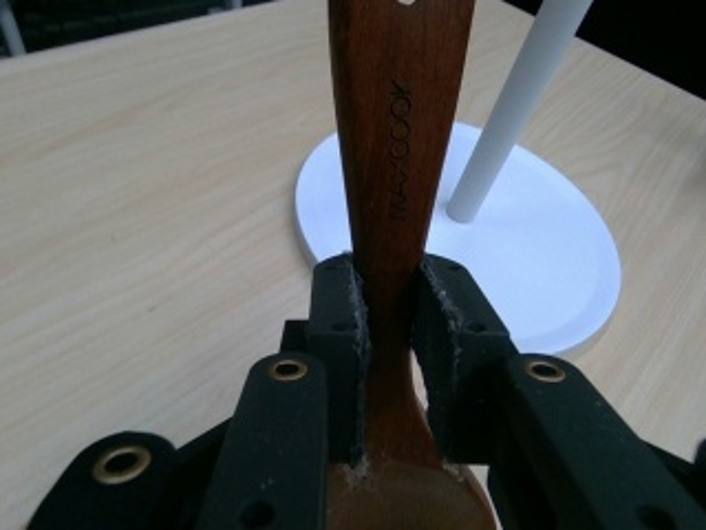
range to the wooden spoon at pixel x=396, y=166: 8.4 cm
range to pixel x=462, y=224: 30.3 cm
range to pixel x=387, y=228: 9.0 cm
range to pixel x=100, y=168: 29.0 cm
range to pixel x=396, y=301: 9.9 cm
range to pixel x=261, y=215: 28.8 cm
